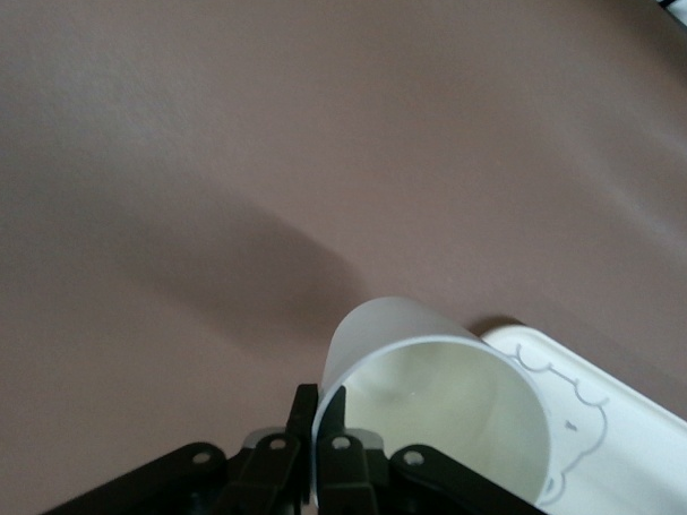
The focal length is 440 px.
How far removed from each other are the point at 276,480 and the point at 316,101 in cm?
22.6

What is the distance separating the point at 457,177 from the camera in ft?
0.92

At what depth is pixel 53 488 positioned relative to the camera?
272mm

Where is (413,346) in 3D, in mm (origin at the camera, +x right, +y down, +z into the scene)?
(34, 44, 215)

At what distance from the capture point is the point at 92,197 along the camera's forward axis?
0.862 feet

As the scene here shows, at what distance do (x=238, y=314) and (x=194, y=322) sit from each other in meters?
0.03

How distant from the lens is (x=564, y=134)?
0.28 m

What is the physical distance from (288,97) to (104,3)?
0.12 metres

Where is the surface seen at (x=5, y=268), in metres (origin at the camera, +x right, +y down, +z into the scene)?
(-0.202, 0.007, 0.261)

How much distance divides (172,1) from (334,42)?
0.10 metres

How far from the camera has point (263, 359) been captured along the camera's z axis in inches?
10.94

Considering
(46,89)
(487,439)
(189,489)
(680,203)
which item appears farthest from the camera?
(680,203)

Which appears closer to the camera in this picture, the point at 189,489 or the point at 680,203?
the point at 189,489

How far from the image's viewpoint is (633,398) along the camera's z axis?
0.974 ft

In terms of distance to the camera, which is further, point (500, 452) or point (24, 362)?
point (24, 362)

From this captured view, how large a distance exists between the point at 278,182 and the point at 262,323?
88 millimetres

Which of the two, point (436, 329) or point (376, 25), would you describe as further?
point (376, 25)

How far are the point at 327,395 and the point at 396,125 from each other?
19.4 cm

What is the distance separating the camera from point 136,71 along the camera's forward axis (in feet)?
0.85

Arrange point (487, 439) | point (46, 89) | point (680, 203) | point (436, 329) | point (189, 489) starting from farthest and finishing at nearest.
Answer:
point (680, 203) → point (46, 89) → point (487, 439) → point (436, 329) → point (189, 489)

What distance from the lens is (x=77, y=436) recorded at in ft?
0.89

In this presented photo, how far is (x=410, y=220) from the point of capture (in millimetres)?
280

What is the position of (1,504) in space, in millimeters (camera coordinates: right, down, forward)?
(-210, 152, 270)
